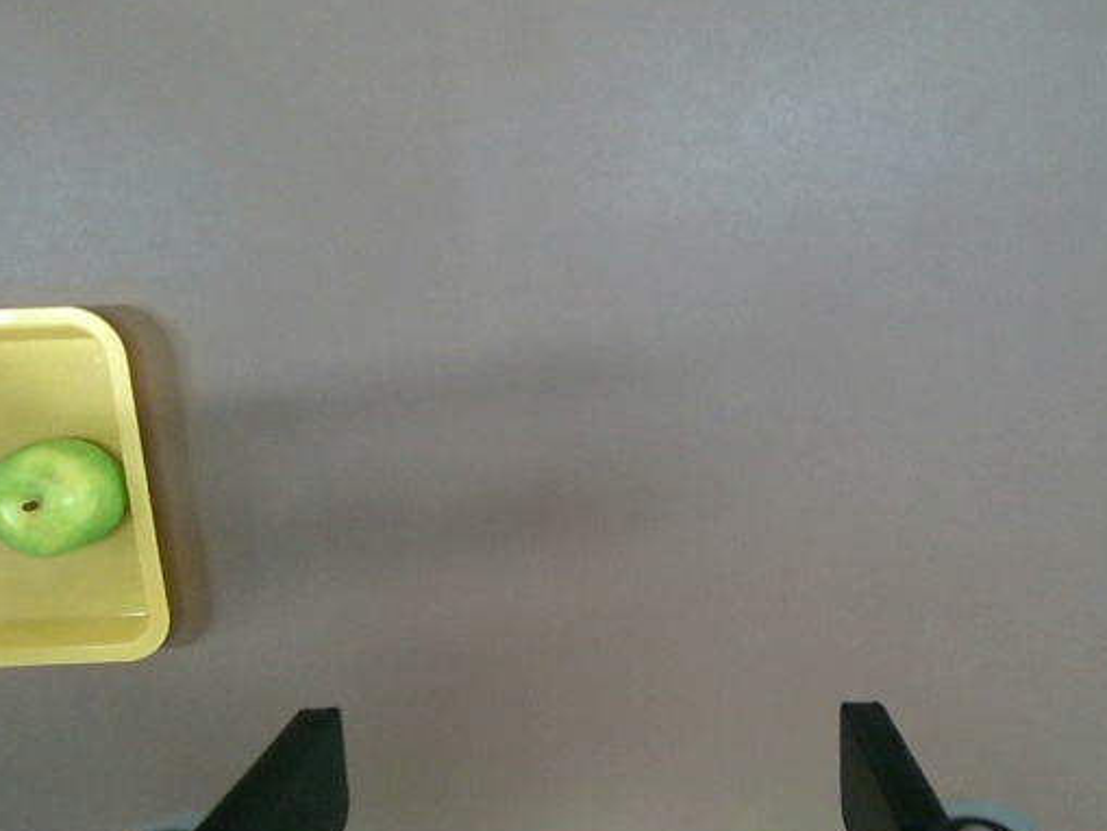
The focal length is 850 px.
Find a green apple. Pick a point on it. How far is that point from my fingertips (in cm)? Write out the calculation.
Where the fingertips would meet: pixel (593, 721), depth ≈ 16.4 cm
Green apple: pixel (51, 497), depth ≈ 55.5 cm
Ahead = object depth − fingertip depth = 55.5 − 16.4 = 39.1 cm
Right of the fingertips ≈ -38.7 cm
Down from the fingertips ≈ -0.5 cm
Total distance = √(ahead² + right² + down²) = √(39.1² + (-38.7)² + (-0.5)²) = 55.0 cm
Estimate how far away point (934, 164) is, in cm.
57.9
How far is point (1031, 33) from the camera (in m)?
0.56
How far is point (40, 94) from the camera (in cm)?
57.0
